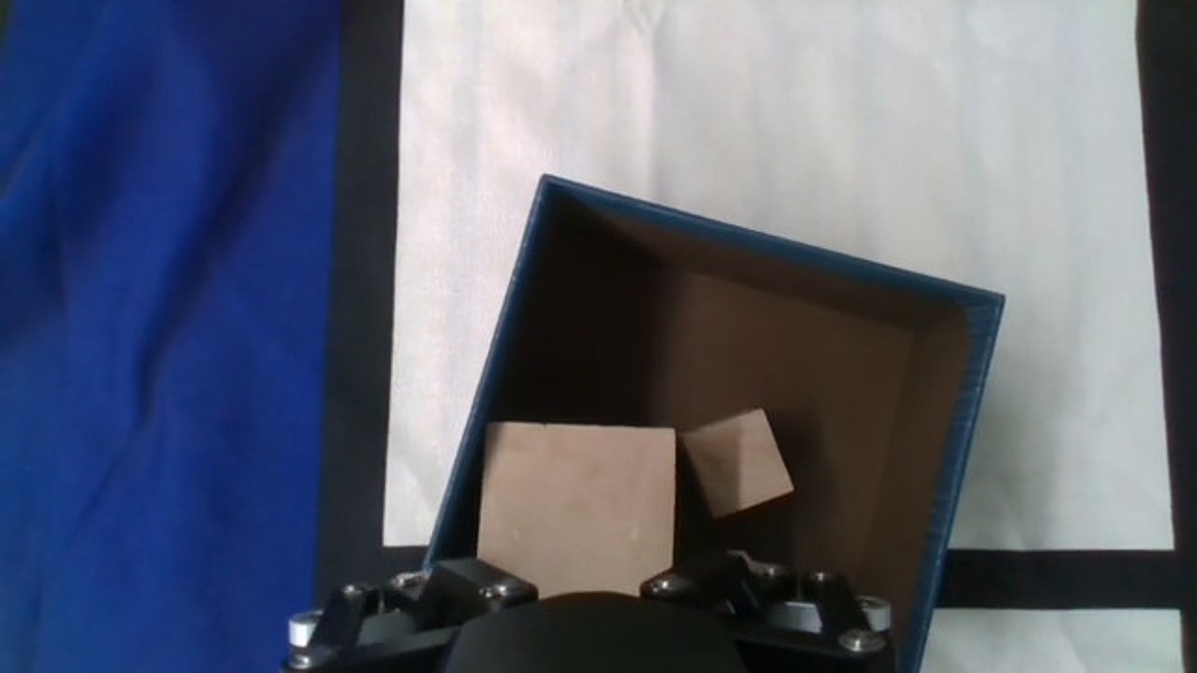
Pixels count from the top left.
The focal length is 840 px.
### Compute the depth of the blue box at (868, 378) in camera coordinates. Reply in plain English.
32.4cm from the camera.

